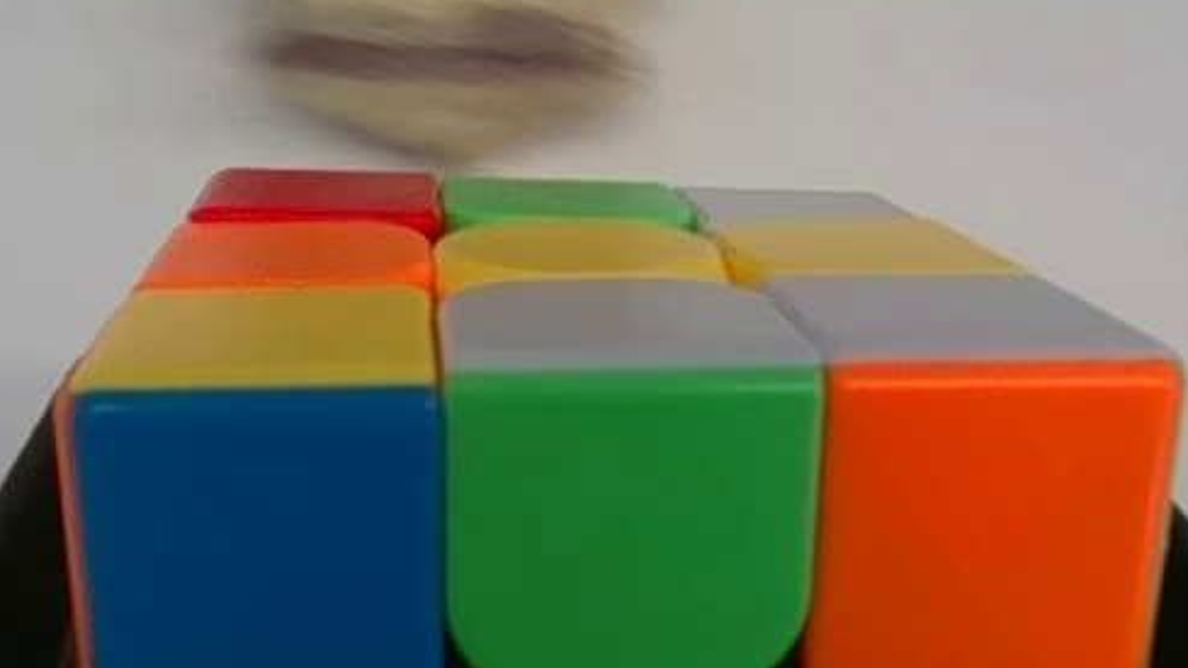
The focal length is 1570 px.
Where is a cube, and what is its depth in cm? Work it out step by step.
Location: (635, 385)
Opposite edges: (449, 494), (815, 487)
Span in the image = sqrt((815 - 449)^2 + (494 - 487)^2) = 366 px
Real span ≈ 1.9 cm
Distance from the camera = focal length * real span / span in the image = 1570 * 1.9 / 366 = 8.2 cm
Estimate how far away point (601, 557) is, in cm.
8.2
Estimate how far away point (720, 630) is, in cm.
8.4
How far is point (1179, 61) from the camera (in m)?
0.251
